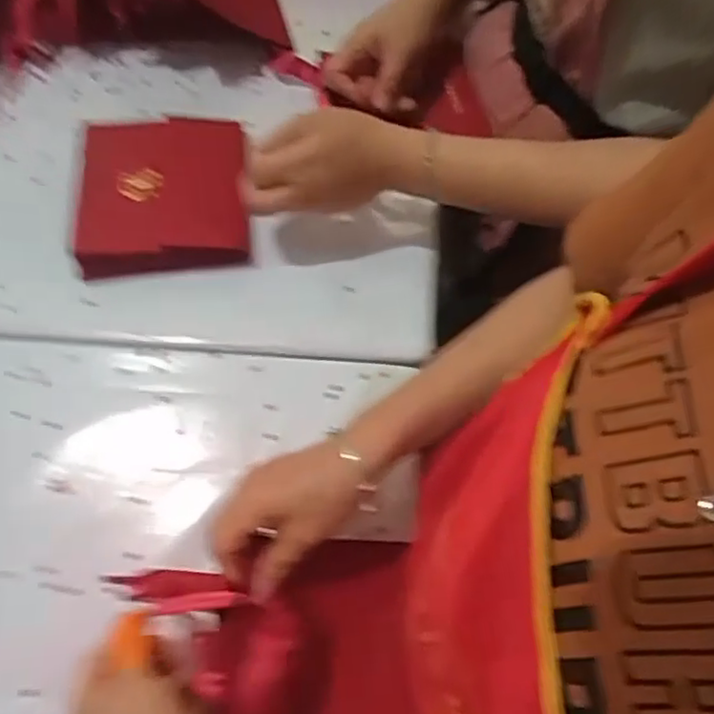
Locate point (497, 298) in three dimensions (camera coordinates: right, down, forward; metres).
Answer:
(0.153, -0.064, 0.708)

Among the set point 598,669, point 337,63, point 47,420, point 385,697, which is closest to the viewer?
point 598,669

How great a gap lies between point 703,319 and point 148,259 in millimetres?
432

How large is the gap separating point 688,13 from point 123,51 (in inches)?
19.46

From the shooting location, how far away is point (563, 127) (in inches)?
21.90

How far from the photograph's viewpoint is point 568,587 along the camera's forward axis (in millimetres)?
210

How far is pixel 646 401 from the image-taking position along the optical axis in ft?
0.69

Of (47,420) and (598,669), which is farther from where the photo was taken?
(47,420)

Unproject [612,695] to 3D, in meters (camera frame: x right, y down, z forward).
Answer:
(0.072, 0.096, 0.185)

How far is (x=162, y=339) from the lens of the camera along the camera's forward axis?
1.767 feet

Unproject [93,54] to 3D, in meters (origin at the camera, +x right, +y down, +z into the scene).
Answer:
(-0.257, -0.294, 0.633)

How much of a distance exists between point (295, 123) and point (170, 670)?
1.252 ft

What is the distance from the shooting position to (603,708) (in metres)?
0.19

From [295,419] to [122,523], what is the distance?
0.15 metres

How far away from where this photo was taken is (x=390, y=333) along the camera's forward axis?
540 millimetres

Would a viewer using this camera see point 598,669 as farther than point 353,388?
No

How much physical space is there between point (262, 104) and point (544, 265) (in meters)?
0.33

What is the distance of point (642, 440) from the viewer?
208mm

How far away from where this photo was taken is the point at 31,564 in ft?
1.54

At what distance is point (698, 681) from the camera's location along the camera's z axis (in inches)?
6.70

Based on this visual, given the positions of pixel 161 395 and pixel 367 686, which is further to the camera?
pixel 161 395

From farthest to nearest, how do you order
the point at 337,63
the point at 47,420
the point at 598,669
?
the point at 337,63, the point at 47,420, the point at 598,669

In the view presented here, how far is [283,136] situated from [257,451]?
0.786 feet
